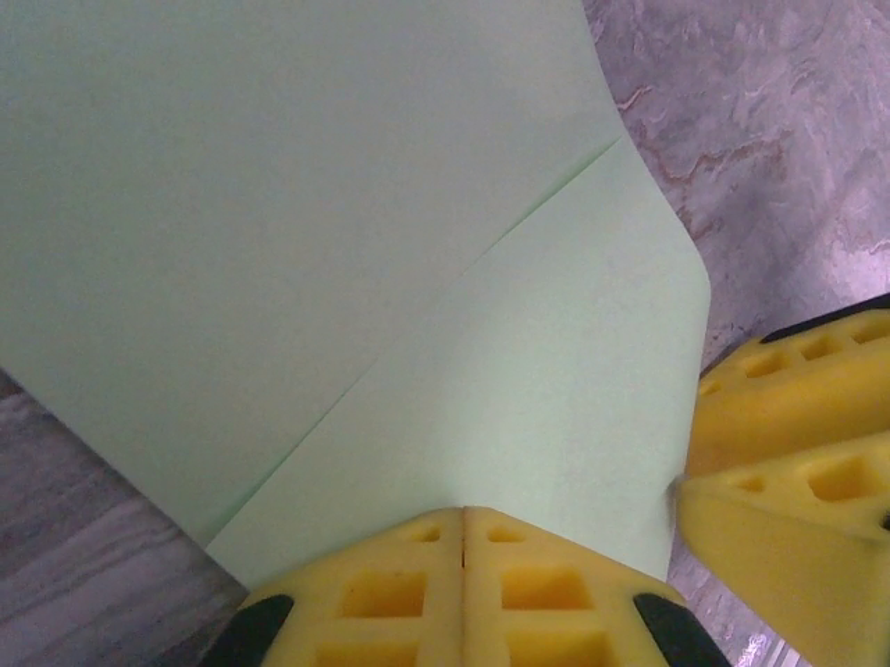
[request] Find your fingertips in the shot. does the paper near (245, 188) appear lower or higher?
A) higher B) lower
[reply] A) higher
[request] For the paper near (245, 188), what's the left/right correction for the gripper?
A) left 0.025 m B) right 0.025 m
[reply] A) left 0.025 m
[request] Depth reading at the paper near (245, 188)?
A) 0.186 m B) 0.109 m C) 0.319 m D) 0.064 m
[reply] D) 0.064 m
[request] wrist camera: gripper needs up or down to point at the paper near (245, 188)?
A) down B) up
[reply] B) up
